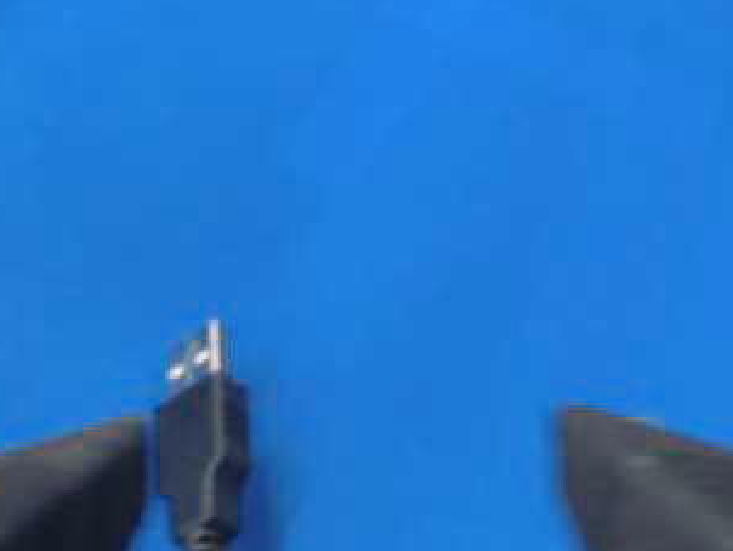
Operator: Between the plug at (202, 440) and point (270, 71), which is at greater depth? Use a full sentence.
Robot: From the camera's viewpoint, the farther of the plug at (202, 440) and point (270, 71) is point (270, 71).
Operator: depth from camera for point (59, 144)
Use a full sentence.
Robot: The estimated depth of point (59, 144) from the camera is 30.5 centimetres.
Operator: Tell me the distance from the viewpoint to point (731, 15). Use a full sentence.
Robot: Measured from the camera, point (731, 15) is 35.9 centimetres away.
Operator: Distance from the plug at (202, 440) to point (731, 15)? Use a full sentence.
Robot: The Euclidean distance from point (731, 15) to the plug at (202, 440) measures 17.7 centimetres.
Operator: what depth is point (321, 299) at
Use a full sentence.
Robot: Point (321, 299) lies at roughly 29.0 centimetres from the camera.
